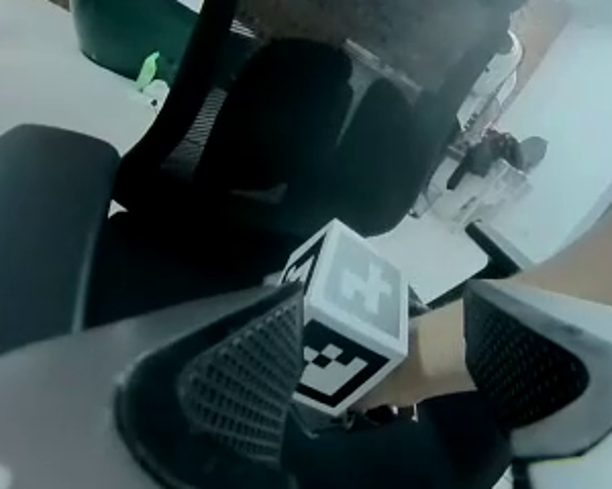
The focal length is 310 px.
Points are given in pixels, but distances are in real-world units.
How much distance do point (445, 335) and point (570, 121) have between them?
2.85 metres

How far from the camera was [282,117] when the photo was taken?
37.6cm

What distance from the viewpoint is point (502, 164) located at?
1.97 metres

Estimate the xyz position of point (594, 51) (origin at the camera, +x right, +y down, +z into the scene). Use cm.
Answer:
(248.3, -152.4, 154.3)

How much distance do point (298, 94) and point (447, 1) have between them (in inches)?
10.86

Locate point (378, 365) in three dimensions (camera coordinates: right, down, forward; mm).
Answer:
(38, 70, 176)

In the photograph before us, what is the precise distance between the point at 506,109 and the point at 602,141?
109.6 cm

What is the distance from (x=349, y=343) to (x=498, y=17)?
1.840 feet

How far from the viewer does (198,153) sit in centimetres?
37.5

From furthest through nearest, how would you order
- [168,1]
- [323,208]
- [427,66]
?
[168,1], [323,208], [427,66]

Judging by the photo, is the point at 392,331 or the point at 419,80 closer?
the point at 392,331

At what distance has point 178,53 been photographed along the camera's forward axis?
1.50 m

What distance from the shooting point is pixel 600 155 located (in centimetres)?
162.2

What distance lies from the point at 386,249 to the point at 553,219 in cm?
153.9

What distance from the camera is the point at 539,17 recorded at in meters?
1.75

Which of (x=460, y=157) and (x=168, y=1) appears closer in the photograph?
(x=168, y=1)

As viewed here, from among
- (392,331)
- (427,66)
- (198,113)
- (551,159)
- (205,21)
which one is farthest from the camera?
(551,159)

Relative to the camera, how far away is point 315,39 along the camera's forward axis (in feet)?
1.04

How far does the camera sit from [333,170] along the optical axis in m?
0.46

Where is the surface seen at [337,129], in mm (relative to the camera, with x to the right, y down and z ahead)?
(41, -160, 414)

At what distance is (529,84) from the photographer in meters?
2.20

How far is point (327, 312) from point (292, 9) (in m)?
0.32

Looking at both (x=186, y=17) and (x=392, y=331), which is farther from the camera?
(x=186, y=17)
